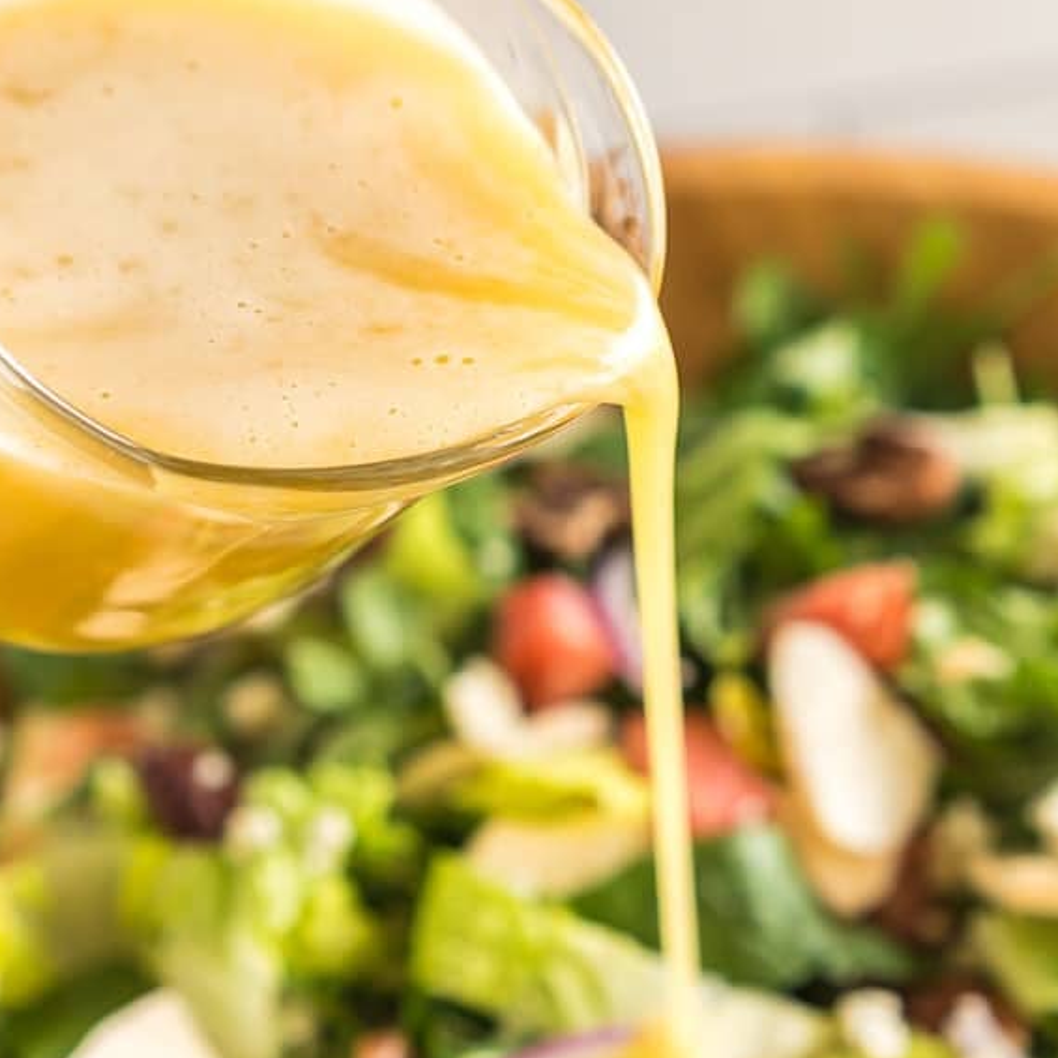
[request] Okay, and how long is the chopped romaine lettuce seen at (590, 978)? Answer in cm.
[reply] That's around 6 cm.
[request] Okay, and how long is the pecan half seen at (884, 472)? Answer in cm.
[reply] That's around 3 cm.
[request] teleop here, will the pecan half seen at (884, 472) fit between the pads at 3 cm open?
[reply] yes
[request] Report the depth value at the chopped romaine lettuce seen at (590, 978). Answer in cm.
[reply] It's 53 cm away.
